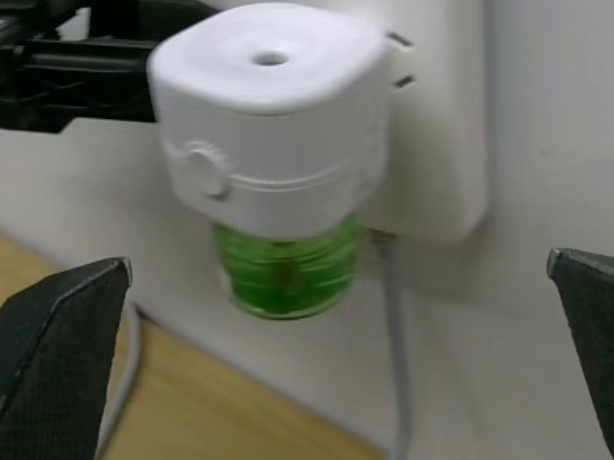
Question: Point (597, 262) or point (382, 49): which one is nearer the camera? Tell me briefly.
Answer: Point (597, 262), I think.

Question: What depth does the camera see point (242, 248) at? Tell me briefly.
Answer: Depth: 17.6 cm.

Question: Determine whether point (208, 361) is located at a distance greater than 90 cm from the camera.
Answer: no

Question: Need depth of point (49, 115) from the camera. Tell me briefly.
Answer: Maybe 21.8 cm.

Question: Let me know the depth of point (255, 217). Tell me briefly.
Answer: 16.3 cm from the camera.

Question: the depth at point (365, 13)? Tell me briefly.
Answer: 18.8 cm from the camera.

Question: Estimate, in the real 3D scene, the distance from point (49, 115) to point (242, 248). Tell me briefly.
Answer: Around 9.8 cm.

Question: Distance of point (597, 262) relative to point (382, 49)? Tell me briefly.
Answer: Close to 10.0 cm.

